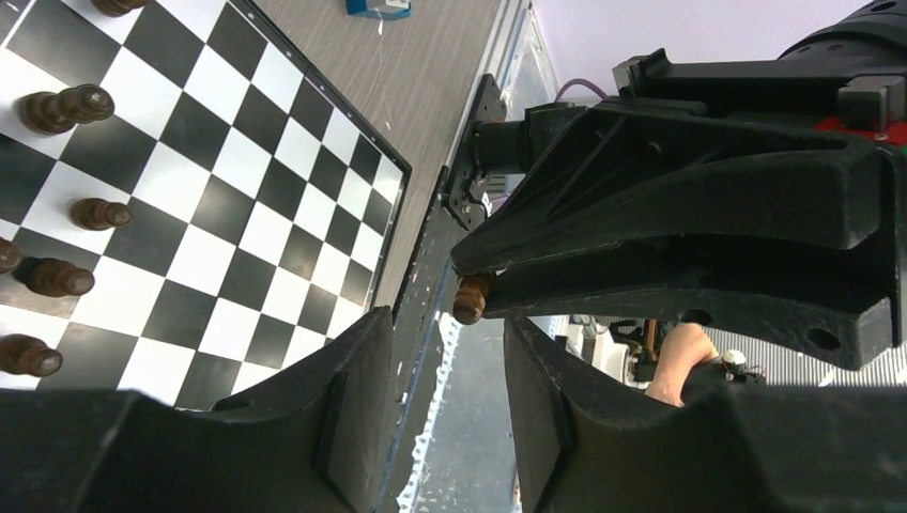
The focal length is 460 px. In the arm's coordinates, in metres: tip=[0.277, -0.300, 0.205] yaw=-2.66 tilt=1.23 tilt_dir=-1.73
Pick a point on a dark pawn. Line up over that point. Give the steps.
Dark pawn: at (58, 280)
Going straight down, the gripper lands at: (156, 290)
Error right in the picture: about -0.049 m
Error up in the picture: about 0.008 m
Picture right, in the arm's axes = (cos(yaw), sin(yaw)) = (cos(-2.66), sin(-2.66)) = (-0.886, -0.463)
Picture up, in the arm's axes = (-sin(yaw), cos(yaw)) = (0.463, -0.886)
Move = error right * picture right + error up * picture up = -0.049 * (-0.886, -0.463) + 0.008 * (0.463, -0.886) = (0.047, 0.016) m
Target = tip + move = (0.277, -0.300) + (0.047, 0.016) = (0.324, -0.284) m
Length of the move = sqrt(0.047^2 + 0.016^2) = 0.050 m
Lined up already (within 0.02 m)? 0.050 >= 0.02, so no
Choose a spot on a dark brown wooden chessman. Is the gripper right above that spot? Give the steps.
Dark brown wooden chessman: at (29, 358)
Going straight down, the gripper lands at: (156, 290)
Error right in the picture: about -0.057 m
Error up in the picture: about -0.021 m
Picture right, in the arm's axes = (cos(yaw), sin(yaw)) = (cos(-2.66), sin(-2.66)) = (-0.886, -0.463)
Picture up, in the arm's axes = (-sin(yaw), cos(yaw)) = (0.463, -0.886)
Move = error right * picture right + error up * picture up = -0.057 * (-0.886, -0.463) + (-0.021) * (0.463, -0.886) = (0.041, 0.045) m
Target = tip + move = (0.277, -0.300) + (0.041, 0.045) = (0.318, -0.255) m
Length of the move = sqrt(0.041^2 + 0.045^2) = 0.061 m
Lined up (within 0.02 m)? 0.061 >= 0.02, so no
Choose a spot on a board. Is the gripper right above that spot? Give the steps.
Board: at (256, 175)
Going straight down, the gripper lands at: (156, 290)
Error right in the picture: about 0.058 m
Error up in the picture: about 0.068 m
Picture right, in the arm's axes = (cos(yaw), sin(yaw)) = (cos(-2.66), sin(-2.66)) = (-0.886, -0.463)
Picture up, in the arm's axes = (-sin(yaw), cos(yaw)) = (0.463, -0.886)
Move = error right * picture right + error up * picture up = 0.058 * (-0.886, -0.463) + 0.068 * (0.463, -0.886) = (-0.020, -0.087) m
Target = tip + move = (0.277, -0.300) + (-0.020, -0.087) = (0.257, -0.387) m
Length of the move = sqrt((-0.020)^2 + (-0.087)^2) = 0.089 m
Lined up (within 0.02 m)? 0.089 >= 0.02, so no
